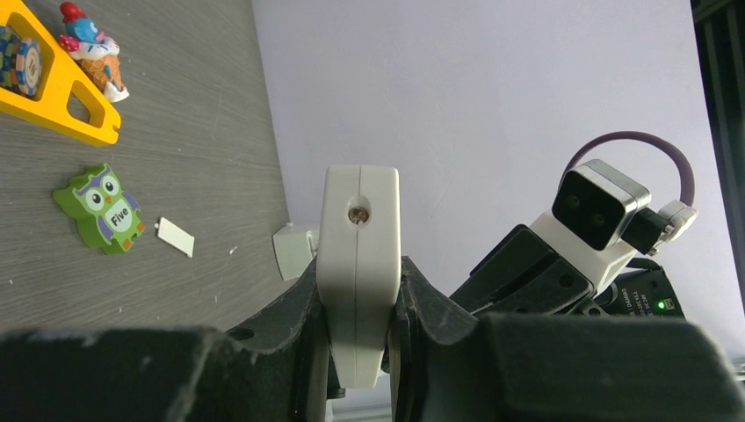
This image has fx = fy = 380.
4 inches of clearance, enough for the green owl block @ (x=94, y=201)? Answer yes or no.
yes
